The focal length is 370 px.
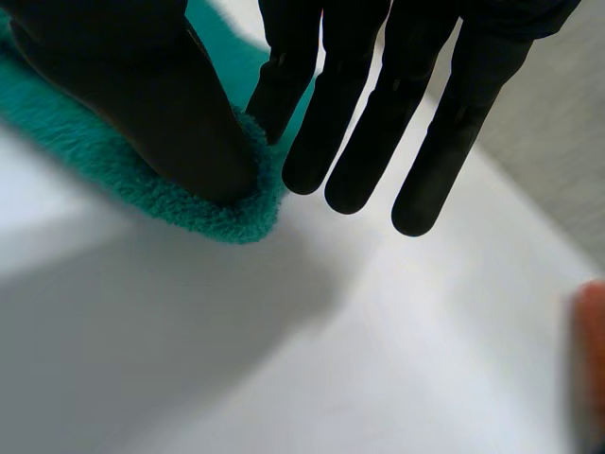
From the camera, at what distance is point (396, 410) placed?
16.0 cm

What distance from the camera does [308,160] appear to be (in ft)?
0.459

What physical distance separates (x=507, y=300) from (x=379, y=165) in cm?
22.0

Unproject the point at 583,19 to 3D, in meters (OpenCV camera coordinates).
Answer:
(0.394, -0.283, 0.512)

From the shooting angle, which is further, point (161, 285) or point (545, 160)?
point (545, 160)

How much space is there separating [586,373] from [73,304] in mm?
358

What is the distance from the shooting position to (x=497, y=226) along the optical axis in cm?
39.4

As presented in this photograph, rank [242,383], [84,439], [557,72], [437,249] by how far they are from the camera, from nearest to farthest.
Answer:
[84,439] → [242,383] → [437,249] → [557,72]

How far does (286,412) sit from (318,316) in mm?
47

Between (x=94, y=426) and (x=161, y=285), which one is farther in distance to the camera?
(x=161, y=285)

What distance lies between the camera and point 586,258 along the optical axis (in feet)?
1.881

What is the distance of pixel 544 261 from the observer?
1.364ft

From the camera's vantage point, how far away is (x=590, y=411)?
0.256 m

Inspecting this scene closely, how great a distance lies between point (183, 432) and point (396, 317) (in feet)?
0.410

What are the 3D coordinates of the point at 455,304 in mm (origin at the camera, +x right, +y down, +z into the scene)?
(102, 52, 242)

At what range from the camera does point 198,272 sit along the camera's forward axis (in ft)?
0.490

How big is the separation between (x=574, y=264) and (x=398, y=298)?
1.383ft

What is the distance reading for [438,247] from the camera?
0.916 feet

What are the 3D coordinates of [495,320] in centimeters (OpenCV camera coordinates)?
(13.9, 6.8, 26.1)

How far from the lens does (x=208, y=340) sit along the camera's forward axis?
13.3 cm

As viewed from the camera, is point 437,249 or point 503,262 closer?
point 437,249

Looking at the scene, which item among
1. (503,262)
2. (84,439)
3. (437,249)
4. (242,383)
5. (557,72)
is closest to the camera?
(84,439)

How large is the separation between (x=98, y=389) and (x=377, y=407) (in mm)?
107
